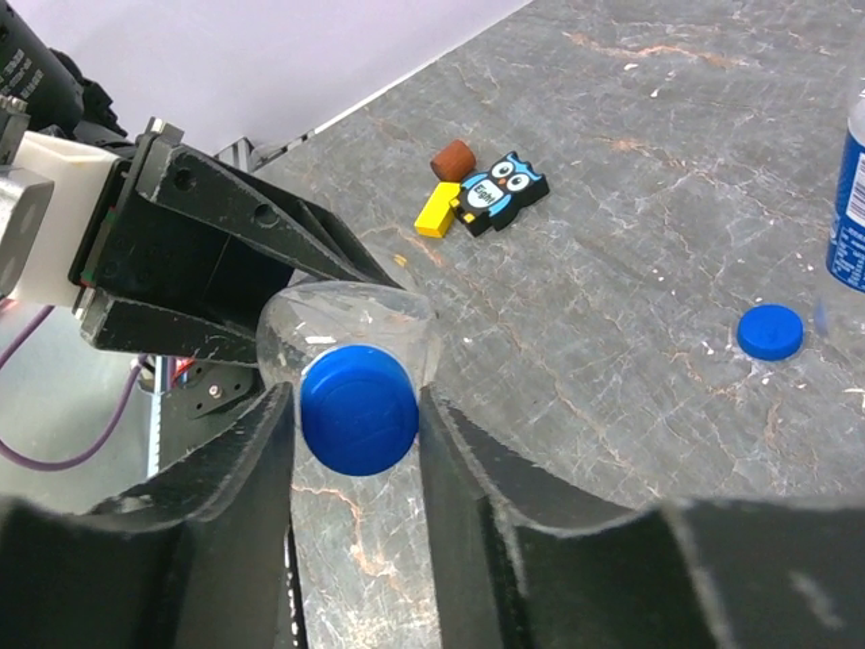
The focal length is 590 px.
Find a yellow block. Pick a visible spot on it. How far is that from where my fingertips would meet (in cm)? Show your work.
Where the fingertips would meet: pixel (355, 392), depth ≈ 15.0 cm
Yellow block: pixel (437, 210), depth ≈ 49.0 cm
Ahead = object depth - fingertip depth = 49.0 - 15.0 = 34.0 cm
Right of the fingertips ≈ 6.5 cm
Down from the fingertips ≈ -11.4 cm
Distance = sqrt(ahead^2 + right^2 + down^2) = sqrt(34.0^2 + 6.5^2 + (-11.4)^2) = 36.4 cm
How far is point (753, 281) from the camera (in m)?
0.34
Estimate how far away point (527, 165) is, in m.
0.46
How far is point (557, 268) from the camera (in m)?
0.42
